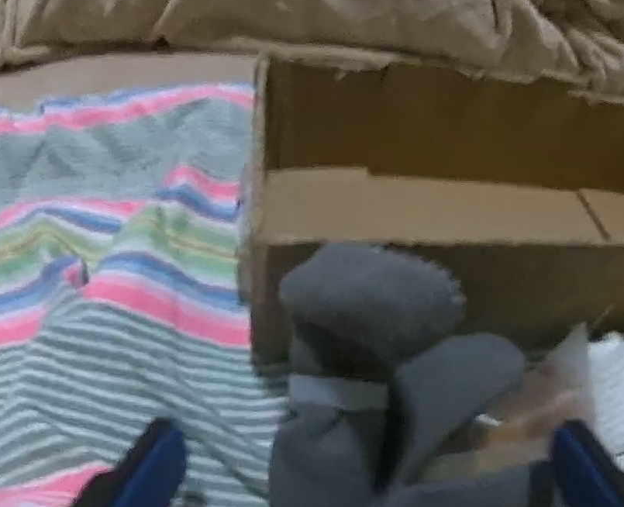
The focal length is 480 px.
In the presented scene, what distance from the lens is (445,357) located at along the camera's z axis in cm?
12.8

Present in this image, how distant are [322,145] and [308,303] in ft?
0.519

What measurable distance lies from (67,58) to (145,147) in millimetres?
254

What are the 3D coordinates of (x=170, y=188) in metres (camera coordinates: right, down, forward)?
(-0.069, -0.032, 0.223)

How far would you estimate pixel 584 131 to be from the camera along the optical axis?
0.245 metres

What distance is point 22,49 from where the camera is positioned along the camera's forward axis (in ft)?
1.294

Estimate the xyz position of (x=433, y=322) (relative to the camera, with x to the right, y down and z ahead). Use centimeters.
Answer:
(2.5, 1.4, 9.6)

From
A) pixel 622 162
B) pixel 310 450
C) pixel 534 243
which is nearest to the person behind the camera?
pixel 310 450

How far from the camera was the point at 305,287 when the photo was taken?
0.317ft

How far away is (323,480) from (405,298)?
0.177ft

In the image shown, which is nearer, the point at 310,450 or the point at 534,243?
the point at 310,450

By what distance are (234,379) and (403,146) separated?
15.0 centimetres

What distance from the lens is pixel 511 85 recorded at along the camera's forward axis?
8.98 inches

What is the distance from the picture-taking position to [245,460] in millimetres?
145

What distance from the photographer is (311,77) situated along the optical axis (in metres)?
0.217

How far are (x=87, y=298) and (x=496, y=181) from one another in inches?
8.82

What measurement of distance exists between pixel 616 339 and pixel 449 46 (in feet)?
1.235

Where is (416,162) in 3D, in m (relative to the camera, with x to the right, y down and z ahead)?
(0.056, -0.050, 0.253)

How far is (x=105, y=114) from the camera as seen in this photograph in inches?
11.00

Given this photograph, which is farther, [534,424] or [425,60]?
[425,60]

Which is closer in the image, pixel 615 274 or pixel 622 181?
pixel 615 274

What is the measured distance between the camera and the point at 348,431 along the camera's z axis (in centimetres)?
11.2

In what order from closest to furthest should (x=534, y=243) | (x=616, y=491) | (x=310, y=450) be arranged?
(x=616, y=491) → (x=310, y=450) → (x=534, y=243)
